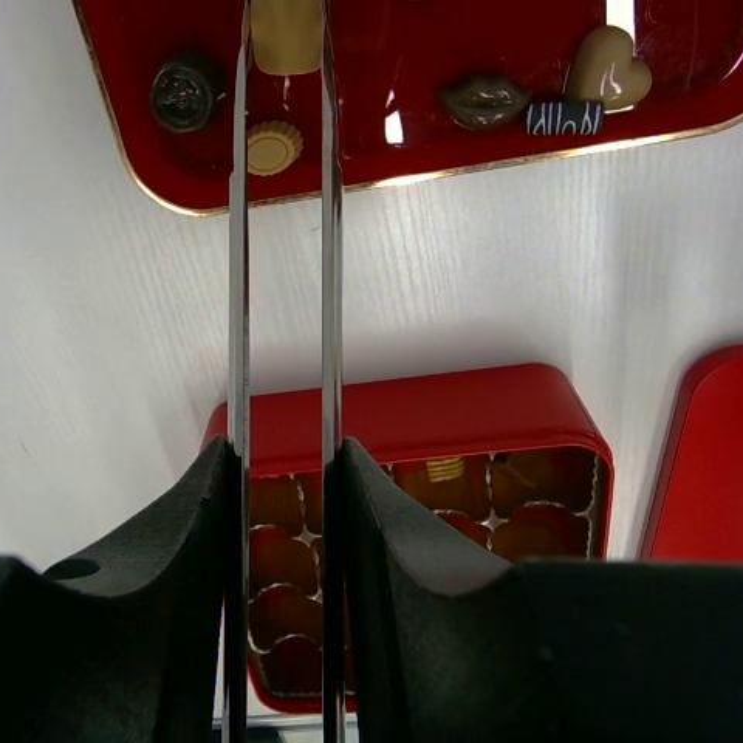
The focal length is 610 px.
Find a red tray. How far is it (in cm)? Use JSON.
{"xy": [421, 41], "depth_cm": 21.9}
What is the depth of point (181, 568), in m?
0.074
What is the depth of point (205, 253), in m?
0.270
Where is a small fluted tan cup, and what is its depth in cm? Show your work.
Pixel: (274, 147)
Endpoints: (275, 121), (275, 174)
Apparent size = 174 − 121 = 53 px
True size ≈ 1.9 cm
Distance from the camera = focal length × true size ÷ apparent size = 610 × 1.9 ÷ 53 = 21.9 cm
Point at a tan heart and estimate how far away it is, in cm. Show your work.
Pixel: (607, 67)
Endpoints: (575, 58), (650, 81)
Apparent size = √((650 − 575)² + (81 − 58)²) = 78 px
True size ≈ 2.8 cm
Distance from the camera = focal length × true size ÷ apparent size = 610 × 2.8 ÷ 78 = 21.9 cm
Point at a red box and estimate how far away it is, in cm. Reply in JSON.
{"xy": [404, 410], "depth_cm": 27.1}
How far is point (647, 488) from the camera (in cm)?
32.0
